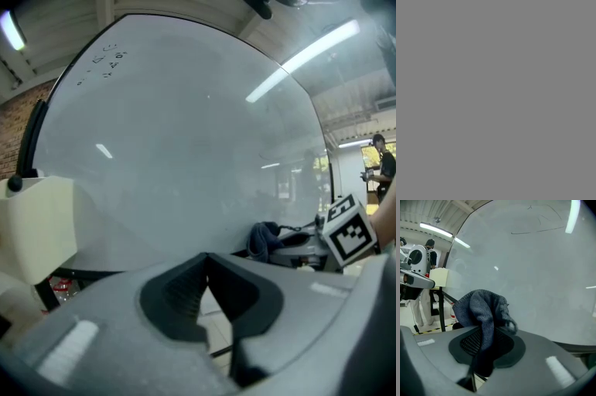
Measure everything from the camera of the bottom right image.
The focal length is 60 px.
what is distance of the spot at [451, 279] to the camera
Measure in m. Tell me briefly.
The distance from the camera to the spot at [451, 279] is 0.225 meters.
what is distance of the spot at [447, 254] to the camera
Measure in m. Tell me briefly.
The distance from the camera to the spot at [447, 254] is 0.267 meters.
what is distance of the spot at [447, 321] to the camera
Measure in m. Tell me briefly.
The distance from the camera to the spot at [447, 321] is 0.912 meters.
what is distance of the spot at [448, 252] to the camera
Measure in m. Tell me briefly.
The distance from the camera to the spot at [448, 252] is 0.264 meters.
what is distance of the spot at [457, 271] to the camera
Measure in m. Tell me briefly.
The distance from the camera to the spot at [457, 271] is 0.205 meters.
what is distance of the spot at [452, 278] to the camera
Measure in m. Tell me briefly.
The distance from the camera to the spot at [452, 278] is 0.224 meters.
